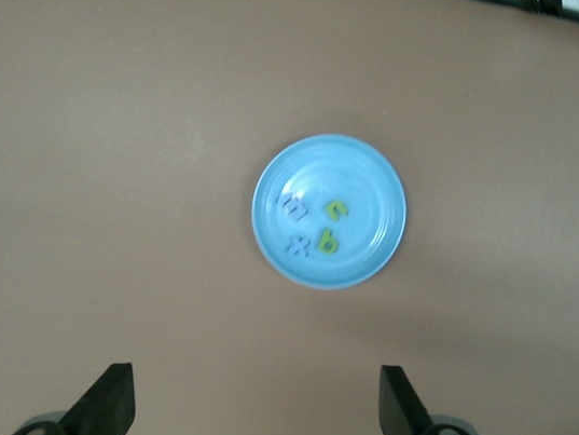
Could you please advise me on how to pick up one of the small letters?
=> Please close the gripper tips gently around the letter's outer edges and lift it straight up, so that the other letters aren't disturbed.
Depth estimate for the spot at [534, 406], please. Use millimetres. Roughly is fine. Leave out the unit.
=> 570
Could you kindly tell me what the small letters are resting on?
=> The small letters are resting on a round blue plate.
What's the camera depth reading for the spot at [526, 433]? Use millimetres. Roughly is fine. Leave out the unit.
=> 572
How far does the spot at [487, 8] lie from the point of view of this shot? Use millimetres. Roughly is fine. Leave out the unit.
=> 554
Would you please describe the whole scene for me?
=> A round blue plate sits on a plain, brownish surface, with four small letter shapes on it, two green and two blue. Two dark gripper fingers are visible along the bottom of the view, and part of a dark object shows in the top right corner.
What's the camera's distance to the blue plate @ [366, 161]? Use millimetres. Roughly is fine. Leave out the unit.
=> 553
